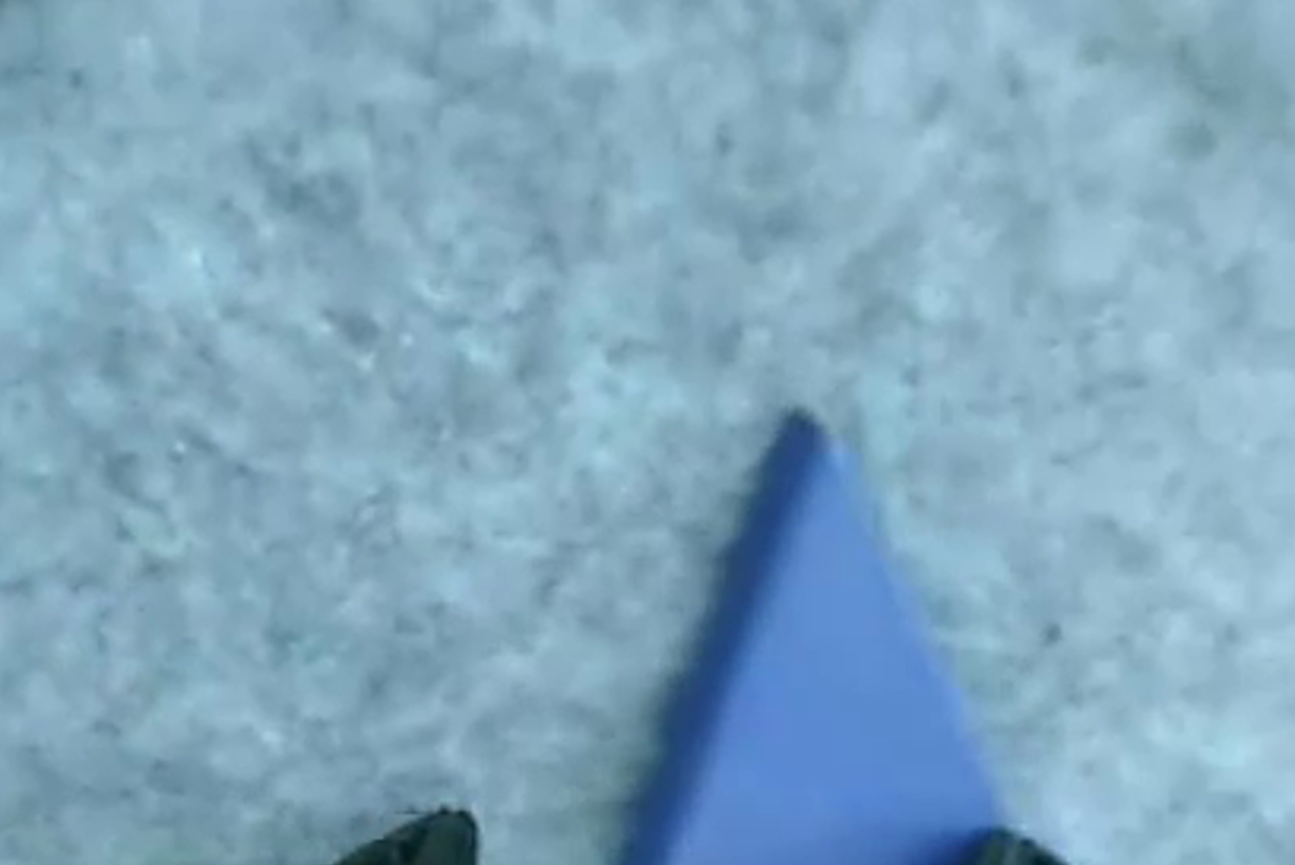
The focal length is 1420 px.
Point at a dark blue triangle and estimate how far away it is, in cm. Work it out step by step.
Position in the image: (821, 800)
Edges: (692, 677), (990, 777)
Apparent size = √((990 - 692)² + (777 - 677)²) = 314 px
Real size ≈ 2.7 cm
Distance from the camera = focal length · real size / apparent size = 1420 · 2.7 / 314 = 12.2 cm
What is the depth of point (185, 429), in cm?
11.3
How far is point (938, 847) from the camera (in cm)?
12.3
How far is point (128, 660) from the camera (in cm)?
12.0
